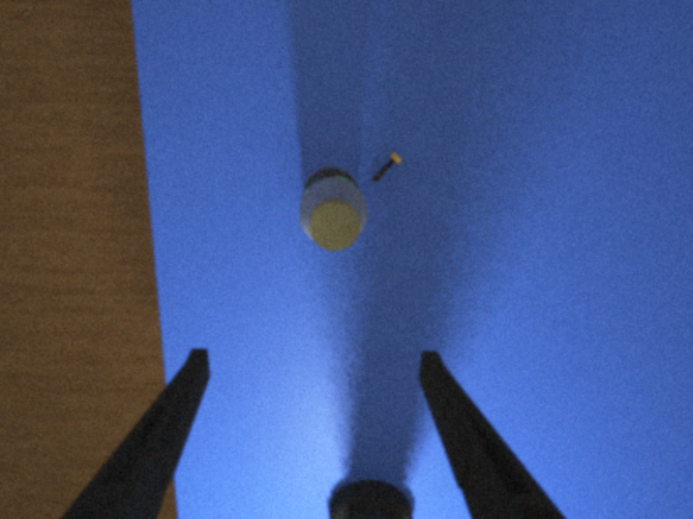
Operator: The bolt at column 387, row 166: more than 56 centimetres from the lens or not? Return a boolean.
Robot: false
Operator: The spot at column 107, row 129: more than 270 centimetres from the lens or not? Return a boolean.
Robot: false
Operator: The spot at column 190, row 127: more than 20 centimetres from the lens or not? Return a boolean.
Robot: true
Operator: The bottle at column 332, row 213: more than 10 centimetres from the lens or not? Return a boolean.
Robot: true
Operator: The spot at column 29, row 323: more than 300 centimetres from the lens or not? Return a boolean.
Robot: false
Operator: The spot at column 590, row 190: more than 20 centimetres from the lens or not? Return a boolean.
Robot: true
